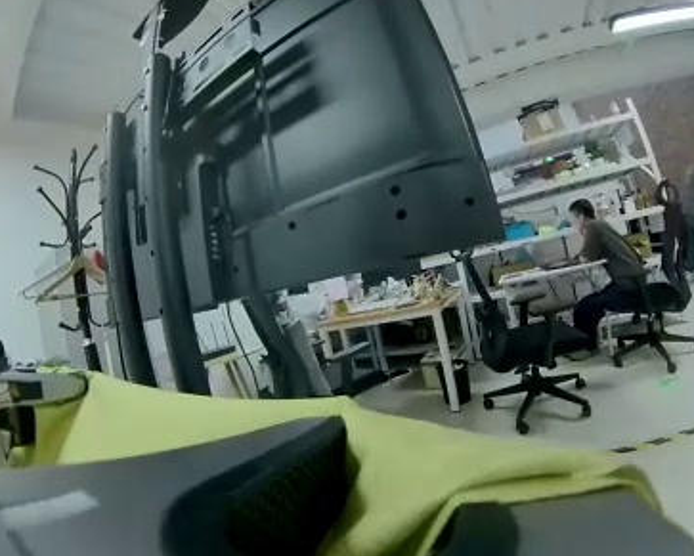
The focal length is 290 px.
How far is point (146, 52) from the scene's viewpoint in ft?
1.639

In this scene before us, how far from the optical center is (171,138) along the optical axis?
420mm

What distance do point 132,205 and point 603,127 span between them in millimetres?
3115

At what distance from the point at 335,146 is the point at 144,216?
1.613ft

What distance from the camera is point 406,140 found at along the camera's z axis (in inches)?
13.43

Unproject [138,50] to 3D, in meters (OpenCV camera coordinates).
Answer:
(-1.481, -1.609, 1.459)

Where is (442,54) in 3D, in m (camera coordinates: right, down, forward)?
(0.131, -0.309, 0.328)

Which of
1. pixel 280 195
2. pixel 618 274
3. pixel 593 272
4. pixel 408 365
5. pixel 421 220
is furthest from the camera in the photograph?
pixel 408 365

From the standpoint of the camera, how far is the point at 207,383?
0.410m

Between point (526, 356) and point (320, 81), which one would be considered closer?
point (320, 81)

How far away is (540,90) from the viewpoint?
2.282 meters

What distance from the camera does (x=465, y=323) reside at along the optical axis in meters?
2.427

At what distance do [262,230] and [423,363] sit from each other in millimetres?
2045

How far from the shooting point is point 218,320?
2147 millimetres

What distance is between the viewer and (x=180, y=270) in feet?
1.341

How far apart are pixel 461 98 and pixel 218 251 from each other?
45.2 cm

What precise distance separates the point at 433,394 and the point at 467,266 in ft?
3.353

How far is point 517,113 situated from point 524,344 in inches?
98.27

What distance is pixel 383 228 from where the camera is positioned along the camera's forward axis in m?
0.334

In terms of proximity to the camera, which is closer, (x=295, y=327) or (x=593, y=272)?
(x=295, y=327)

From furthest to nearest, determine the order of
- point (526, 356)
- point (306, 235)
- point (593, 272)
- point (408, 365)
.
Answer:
point (408, 365)
point (593, 272)
point (526, 356)
point (306, 235)

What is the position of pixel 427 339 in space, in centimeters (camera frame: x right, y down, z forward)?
(83.8, 64.1, 292.1)

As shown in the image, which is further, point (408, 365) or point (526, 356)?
point (408, 365)
